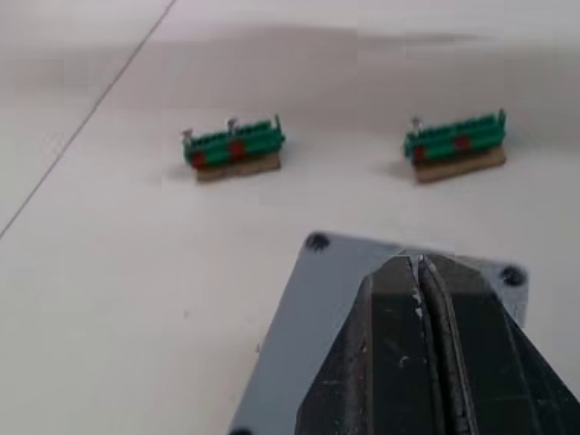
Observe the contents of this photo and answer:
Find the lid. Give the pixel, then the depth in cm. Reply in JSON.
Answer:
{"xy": [289, 353], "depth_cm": 17.3}

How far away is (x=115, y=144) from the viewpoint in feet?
1.120

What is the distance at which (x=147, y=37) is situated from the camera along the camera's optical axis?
407 millimetres

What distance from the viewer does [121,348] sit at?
25.3 cm

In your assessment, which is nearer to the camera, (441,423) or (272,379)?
(441,423)

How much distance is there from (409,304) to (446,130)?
0.684 feet

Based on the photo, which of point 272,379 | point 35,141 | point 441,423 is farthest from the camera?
point 35,141

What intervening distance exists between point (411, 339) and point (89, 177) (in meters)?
0.286

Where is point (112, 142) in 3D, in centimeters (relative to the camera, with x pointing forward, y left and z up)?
(34.3, 9.6, 4.1)

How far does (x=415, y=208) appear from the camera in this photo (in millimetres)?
272

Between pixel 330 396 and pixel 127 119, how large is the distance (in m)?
0.310

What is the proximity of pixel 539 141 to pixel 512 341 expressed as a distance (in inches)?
9.67

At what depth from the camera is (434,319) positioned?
0.073 metres

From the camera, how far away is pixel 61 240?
300mm

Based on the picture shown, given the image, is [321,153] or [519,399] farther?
[321,153]

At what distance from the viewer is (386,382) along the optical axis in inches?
2.47

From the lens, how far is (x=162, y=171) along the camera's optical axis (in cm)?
31.9

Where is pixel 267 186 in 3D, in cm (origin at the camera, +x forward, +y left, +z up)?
(29.7, 1.0, 1.5)
